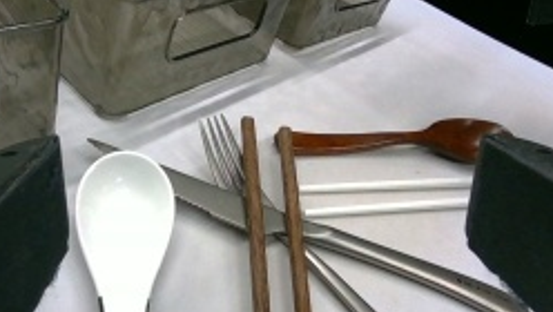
- Does the camera see the point at column 393, row 21 from a shorter distance than the point at column 244, row 103? Reply YES or NO.
- NO
- Does the camera see the point at column 317, row 3 from a shorter distance than the point at column 201, row 261? Reply YES or NO.
- NO
- Does the camera see the point at column 226, row 212 from a shorter distance than the point at column 61, row 36? Reply YES or NO.
- NO
- Depth of the point at column 186, row 290 from the viewer?
- Approximately 0.203 m
- Can you estimate how far the point at column 61, row 36 is from the point at column 393, row 21?
- Approximately 0.386 m
